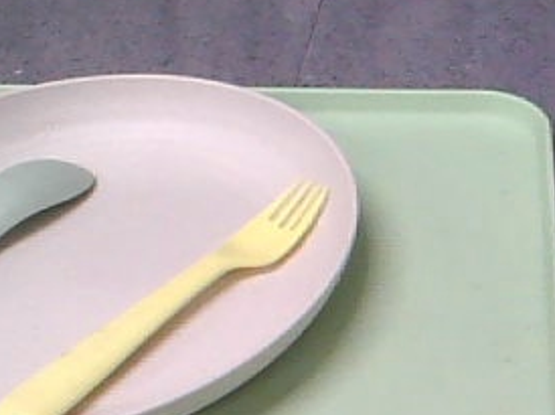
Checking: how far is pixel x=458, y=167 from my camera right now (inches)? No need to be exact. 18 in
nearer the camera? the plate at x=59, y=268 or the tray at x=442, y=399 the tray
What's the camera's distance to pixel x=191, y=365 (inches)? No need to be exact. 15 in
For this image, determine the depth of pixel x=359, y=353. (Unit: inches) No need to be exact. 14 in
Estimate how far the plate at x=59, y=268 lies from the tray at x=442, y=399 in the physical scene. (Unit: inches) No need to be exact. 7 in
